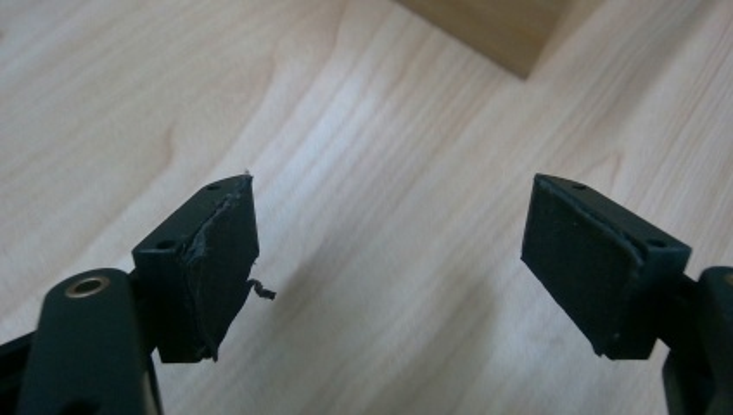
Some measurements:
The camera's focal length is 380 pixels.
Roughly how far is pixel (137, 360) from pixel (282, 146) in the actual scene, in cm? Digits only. 9.6
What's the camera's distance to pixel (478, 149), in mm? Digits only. 137
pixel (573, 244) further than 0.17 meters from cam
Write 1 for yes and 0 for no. 0
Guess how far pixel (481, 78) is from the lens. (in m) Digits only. 0.151
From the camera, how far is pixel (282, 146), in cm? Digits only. 13.6
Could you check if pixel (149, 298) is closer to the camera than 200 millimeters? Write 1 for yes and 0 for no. 1
